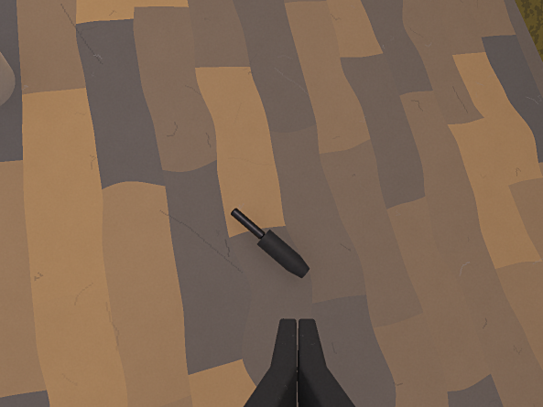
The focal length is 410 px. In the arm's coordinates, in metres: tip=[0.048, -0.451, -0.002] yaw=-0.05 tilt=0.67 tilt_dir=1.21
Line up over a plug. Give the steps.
Plug: pixel (275, 246)
Going straight down, the gripper lands at: (267, 343)
Error right in the picture ≈ 0.001 m
Error up in the picture ≈ 0.040 m
Picture right, in the arm's axes = (cos(yaw), sin(yaw)) = (cos(-0.05), sin(-0.05)) = (0.999, -0.050)
Picture up, in the arm's axes = (-sin(yaw), cos(yaw)) = (0.050, 0.999)
Move = error right × picture right + error up × picture up = 0.001 × (0.999, -0.050) + 0.040 × (0.050, 0.999) = (0.003, 0.040) m
New position = tip + move = (0.048, -0.451) + (0.003, 0.040) = (0.051, -0.411) m
Distance to move = √(0.003² + 0.040²) = 0.040 m
Lined up to begin with (within 0.02 m)? 0.040 ≥ 0.02, so no
